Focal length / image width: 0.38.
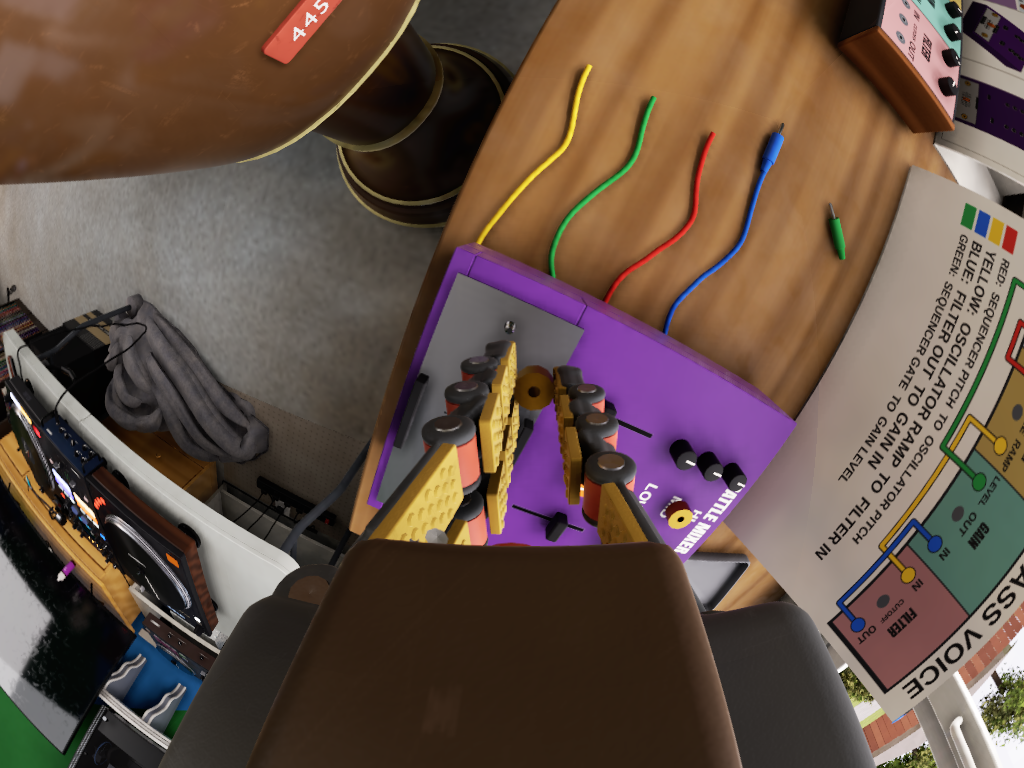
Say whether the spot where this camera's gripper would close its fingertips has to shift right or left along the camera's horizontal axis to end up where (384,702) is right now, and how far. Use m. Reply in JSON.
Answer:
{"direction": "left", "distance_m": 0.018}

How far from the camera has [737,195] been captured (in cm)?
23.5

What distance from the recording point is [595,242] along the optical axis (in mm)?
259

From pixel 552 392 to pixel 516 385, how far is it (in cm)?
1.7

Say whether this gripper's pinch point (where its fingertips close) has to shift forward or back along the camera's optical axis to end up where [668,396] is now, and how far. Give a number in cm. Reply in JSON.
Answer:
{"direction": "forward", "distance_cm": 5.8}

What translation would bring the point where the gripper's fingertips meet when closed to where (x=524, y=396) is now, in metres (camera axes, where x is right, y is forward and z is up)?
(-0.004, 0.010, 0.002)

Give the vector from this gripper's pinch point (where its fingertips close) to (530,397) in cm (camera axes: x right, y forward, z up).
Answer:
(-0.1, 1.0, 0.2)

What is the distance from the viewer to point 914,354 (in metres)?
0.203

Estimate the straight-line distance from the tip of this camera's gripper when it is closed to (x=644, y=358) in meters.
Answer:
0.087

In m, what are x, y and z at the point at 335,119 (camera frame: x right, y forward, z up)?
(-0.223, 0.379, 0.334)

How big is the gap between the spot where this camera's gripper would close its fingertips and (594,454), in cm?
6.1

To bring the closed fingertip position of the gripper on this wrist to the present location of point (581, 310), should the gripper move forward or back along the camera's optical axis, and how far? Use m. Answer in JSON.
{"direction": "forward", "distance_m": 0.041}

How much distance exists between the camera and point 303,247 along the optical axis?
1.114 metres

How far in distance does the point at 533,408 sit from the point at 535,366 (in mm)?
20

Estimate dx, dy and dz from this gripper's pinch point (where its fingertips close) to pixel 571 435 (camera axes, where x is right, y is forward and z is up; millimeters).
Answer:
(9, -46, -9)

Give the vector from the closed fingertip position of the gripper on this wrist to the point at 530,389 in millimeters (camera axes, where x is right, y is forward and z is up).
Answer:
(-1, 18, 5)

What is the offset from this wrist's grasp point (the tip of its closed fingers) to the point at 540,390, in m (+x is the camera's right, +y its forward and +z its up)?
(0.003, 0.009, 0.005)

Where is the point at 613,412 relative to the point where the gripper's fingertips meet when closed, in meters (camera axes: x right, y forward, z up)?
(0.048, 0.050, -0.009)

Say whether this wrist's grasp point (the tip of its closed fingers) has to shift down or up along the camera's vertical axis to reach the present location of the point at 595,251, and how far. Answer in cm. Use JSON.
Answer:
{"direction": "up", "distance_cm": 10.2}

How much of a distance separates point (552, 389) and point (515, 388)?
17mm
